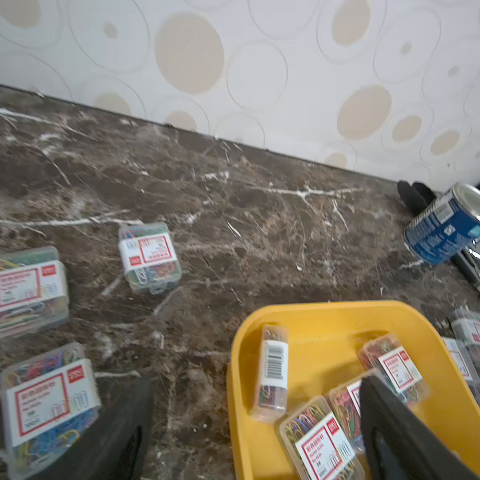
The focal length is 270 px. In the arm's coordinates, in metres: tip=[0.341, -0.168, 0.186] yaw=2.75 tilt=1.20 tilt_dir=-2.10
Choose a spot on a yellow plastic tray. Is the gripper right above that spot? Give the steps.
Yellow plastic tray: pixel (330, 329)
Spot straight below the gripper: (182, 443)
Gap right in the picture ≈ 0.149 m
Gap up in the picture ≈ 0.105 m
Picture right, in the arm's axes = (cos(yaw), sin(yaw)) = (cos(2.75), sin(2.75)) = (-0.924, 0.382)
Picture up, in the arm's axes = (-sin(yaw), cos(yaw)) = (-0.382, -0.924)
Move = gap right · picture right + gap up · picture up = 0.149 · (-0.924, 0.382) + 0.105 · (-0.382, -0.924) = (-0.178, -0.040) m
Goal = tip + move = (0.341, -0.168) + (-0.178, -0.040) = (0.163, -0.208) m
Length of the move = √((-0.178)² + (-0.040)²) = 0.182 m
Lined up (within 0.02 m)? 0.182 ≥ 0.02, so no
